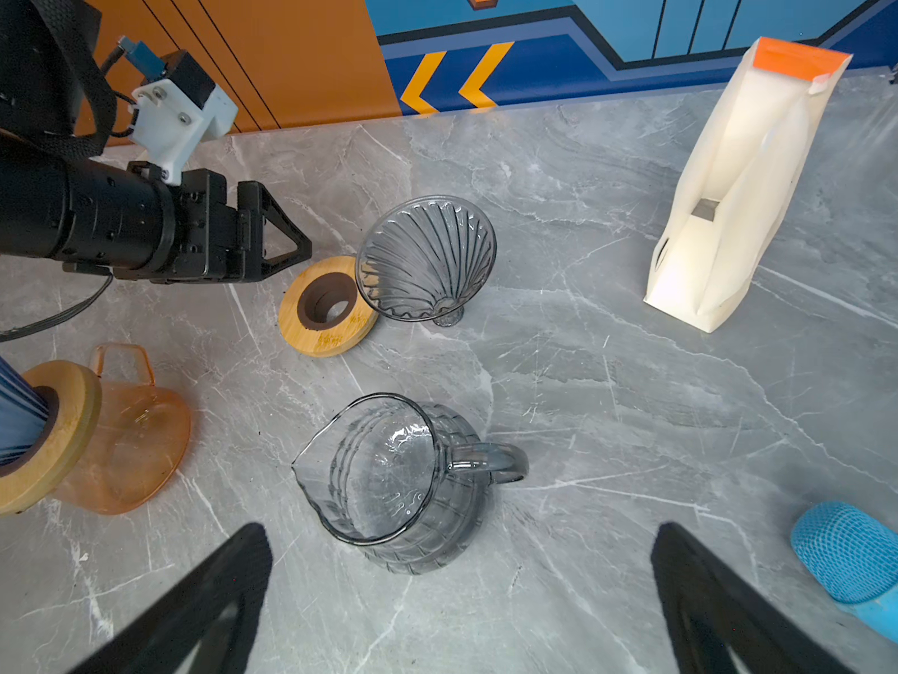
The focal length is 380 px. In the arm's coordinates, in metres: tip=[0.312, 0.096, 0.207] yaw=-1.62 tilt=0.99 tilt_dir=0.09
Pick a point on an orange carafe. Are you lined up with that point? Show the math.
Orange carafe: at (127, 444)
Where the gripper would land if lowered vertically: (519, 546)
Gap right in the image: about -0.362 m
Gap up in the image: about 0.080 m
Image right, in the arm's axes = (cos(yaw), sin(yaw)) = (cos(-1.62), sin(-1.62)) = (-0.049, -0.999)
Image up, in the arm's axes = (-sin(yaw), cos(yaw)) = (0.999, -0.049)
Move = gap right * image right + gap up * image up = -0.362 * (-0.049, -0.999) + 0.080 * (0.999, -0.049) = (0.098, 0.358) m
Goal = tip + move = (0.312, 0.096) + (0.098, 0.358) = (0.410, 0.454) m
Length of the move = sqrt(0.098^2 + 0.358^2) = 0.371 m
Lined up (within 0.02 m)? 0.371 >= 0.02, so no
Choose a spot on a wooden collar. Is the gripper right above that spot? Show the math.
Wooden collar: at (65, 444)
Where the gripper would land if lowered vertically: (519, 546)
Gap right in the image: about -0.289 m
Gap up in the image: about 0.057 m
Image right, in the arm's axes = (cos(yaw), sin(yaw)) = (cos(-1.62), sin(-1.62)) = (-0.049, -0.999)
Image up, in the arm's axes = (-sin(yaw), cos(yaw)) = (0.999, -0.049)
Move = gap right * image right + gap up * image up = -0.289 * (-0.049, -0.999) + 0.057 * (0.999, -0.049) = (0.071, 0.286) m
Goal = tip + move = (0.312, 0.096) + (0.071, 0.286) = (0.383, 0.382) m
Length of the move = sqrt(0.071^2 + 0.286^2) = 0.295 m
Lined up (within 0.02 m)? 0.295 >= 0.02, so no
